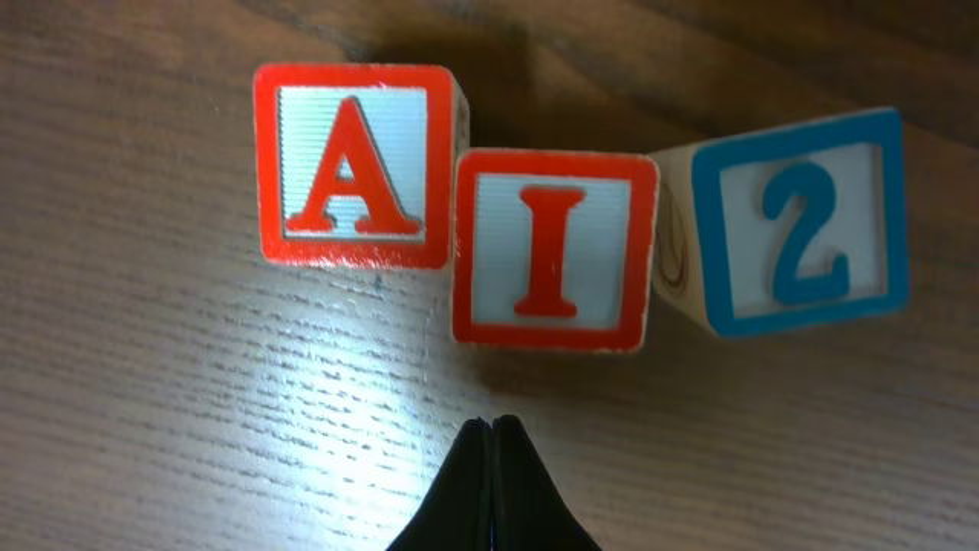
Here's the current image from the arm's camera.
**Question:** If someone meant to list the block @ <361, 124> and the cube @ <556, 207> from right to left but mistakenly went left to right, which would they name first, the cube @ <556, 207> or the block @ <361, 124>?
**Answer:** the block

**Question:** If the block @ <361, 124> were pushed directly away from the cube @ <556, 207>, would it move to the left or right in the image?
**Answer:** left

